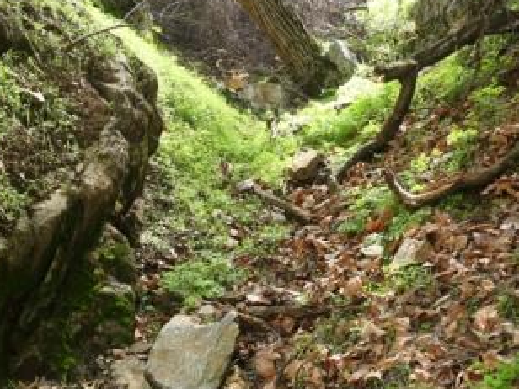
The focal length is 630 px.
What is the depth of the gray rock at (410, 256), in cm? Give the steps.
Opposite edges: (414, 237), (395, 272)
Actual size ≈ 30.4 cm
Size in pixels = sqrt((414 - 395)^2 + (272 - 237)^2) = 40 px
Distance from the camera = focal length * actual size / size in pixels = 630 * 30.4 / 40 = 478.8 cm
